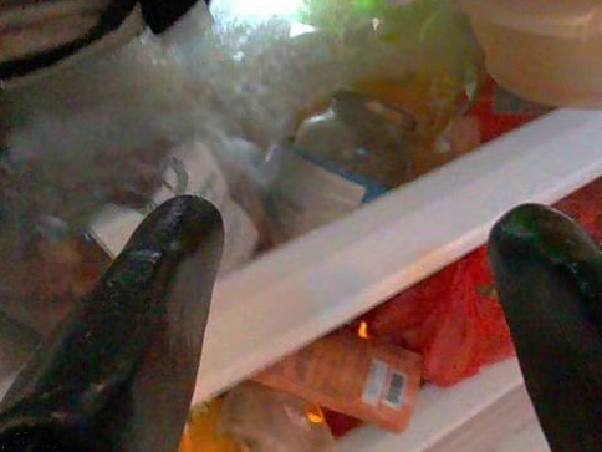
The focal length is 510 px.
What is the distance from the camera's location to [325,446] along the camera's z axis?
331 millimetres

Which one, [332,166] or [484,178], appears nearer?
[484,178]

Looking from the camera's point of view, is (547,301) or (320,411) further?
(320,411)

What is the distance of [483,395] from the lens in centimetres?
35.5

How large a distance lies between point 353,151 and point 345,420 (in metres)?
0.175

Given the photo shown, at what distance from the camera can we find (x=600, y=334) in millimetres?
65

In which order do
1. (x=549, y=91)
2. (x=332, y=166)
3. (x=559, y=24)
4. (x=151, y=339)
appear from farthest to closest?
(x=332, y=166) > (x=549, y=91) > (x=559, y=24) > (x=151, y=339)

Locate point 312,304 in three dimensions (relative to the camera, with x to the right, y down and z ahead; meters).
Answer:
(0.004, 0.024, 0.157)

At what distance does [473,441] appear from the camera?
1.189 ft

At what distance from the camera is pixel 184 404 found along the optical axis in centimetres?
8.1

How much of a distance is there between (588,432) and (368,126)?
0.257 meters

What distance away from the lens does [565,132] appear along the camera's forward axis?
18.9cm

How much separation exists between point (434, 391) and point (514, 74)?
9.08 inches

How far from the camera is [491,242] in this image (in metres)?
0.101

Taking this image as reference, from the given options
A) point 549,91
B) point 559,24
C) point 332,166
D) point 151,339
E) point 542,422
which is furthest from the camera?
point 332,166

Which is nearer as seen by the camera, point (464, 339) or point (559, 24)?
point (559, 24)

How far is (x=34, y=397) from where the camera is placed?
0.191 feet

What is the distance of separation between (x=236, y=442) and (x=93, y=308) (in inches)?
10.50

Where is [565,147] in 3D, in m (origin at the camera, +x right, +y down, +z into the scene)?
(0.101, -0.030, 0.187)

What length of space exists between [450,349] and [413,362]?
0.092ft

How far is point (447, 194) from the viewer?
17.6cm

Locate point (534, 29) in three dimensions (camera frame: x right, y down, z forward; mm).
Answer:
(83, -70, 172)
